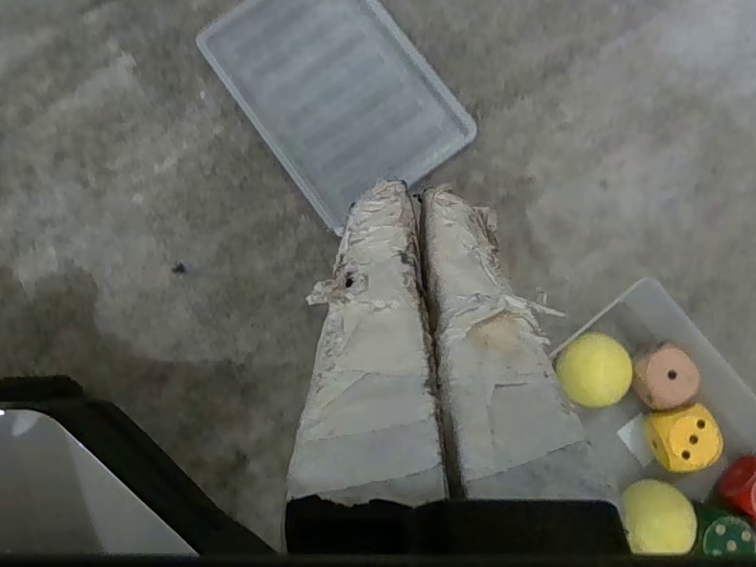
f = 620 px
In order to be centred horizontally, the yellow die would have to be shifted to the left.
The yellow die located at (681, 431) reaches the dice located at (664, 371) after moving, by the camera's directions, 1.1 centimetres to the left, 5.0 centimetres up and 0.9 centimetres forward.
